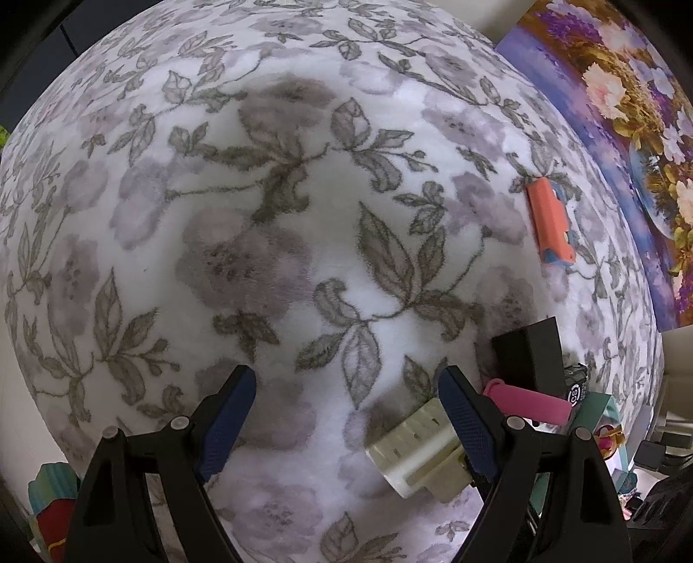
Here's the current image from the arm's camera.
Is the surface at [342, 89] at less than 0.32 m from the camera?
Yes
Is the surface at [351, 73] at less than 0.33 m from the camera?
Yes
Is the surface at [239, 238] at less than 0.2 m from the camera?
Yes
